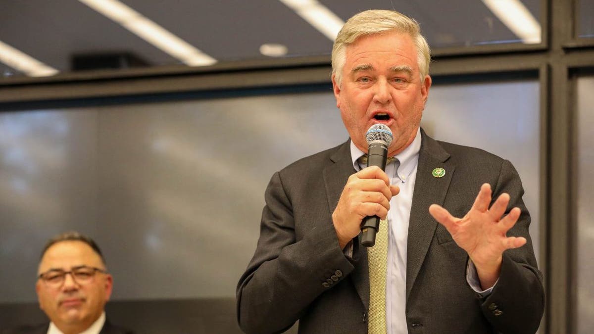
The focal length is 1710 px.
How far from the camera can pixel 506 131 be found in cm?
796

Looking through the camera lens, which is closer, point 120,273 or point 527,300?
point 527,300

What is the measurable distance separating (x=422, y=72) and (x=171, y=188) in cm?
375

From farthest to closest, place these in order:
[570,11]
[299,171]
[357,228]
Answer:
1. [570,11]
2. [299,171]
3. [357,228]

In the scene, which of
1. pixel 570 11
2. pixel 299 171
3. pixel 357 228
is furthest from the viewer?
pixel 570 11

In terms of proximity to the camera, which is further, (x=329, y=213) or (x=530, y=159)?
(x=530, y=159)

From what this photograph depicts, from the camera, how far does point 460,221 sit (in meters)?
4.32

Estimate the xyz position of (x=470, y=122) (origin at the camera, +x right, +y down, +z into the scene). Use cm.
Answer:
(82, -21, 808)

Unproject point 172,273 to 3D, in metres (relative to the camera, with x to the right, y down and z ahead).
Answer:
(-0.64, 0.55, 8.77)

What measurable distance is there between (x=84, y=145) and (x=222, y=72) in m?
0.96

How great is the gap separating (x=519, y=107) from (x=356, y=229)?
359cm

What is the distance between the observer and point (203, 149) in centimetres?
887

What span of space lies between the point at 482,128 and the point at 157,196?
187 cm

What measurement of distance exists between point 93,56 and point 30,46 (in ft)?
1.25

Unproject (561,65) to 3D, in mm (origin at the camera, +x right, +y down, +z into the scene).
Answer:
(1206, -463, 7805)

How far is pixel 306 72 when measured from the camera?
848cm

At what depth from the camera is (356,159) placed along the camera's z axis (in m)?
5.32

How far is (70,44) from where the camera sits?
9.13 meters

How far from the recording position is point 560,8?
7.83 meters

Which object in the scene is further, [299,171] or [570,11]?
[570,11]

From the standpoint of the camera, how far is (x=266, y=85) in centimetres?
867

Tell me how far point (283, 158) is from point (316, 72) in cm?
48

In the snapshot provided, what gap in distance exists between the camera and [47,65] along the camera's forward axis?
30.2ft
